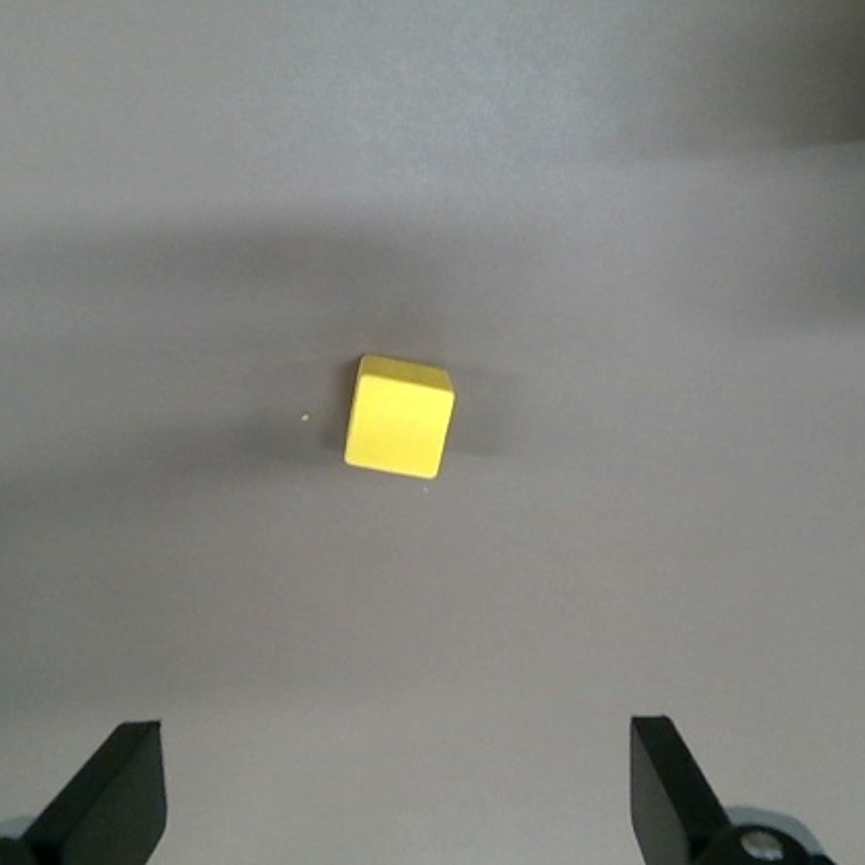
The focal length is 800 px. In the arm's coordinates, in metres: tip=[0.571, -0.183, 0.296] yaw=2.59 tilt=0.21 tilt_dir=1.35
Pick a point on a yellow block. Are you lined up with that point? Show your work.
Yellow block: pixel (400, 398)
Going straight down, the gripper lands at: (387, 407)
Gap right in the image ~ 0.006 m
Gap up in the image ~ 0.005 m
Image right, in the arm's axes = (cos(yaw), sin(yaw)) = (cos(2.59), sin(2.59)) = (-0.852, 0.524)
Image up, in the arm's axes = (-sin(yaw), cos(yaw)) = (-0.524, -0.852)
Move = gap right * image right + gap up * image up = 0.006 * (-0.852, 0.524) + 0.005 * (-0.524, -0.852) = (-0.008, -0.001) m
Target = tip + move = (0.571, -0.183) + (-0.008, -0.001) = (0.563, -0.184) m
Distance to move = sqrt((-0.008)**2 + (-0.001)**2) = 0.008 m
Lined up (within 0.02 m)? 0.008 < 0.02, so yes
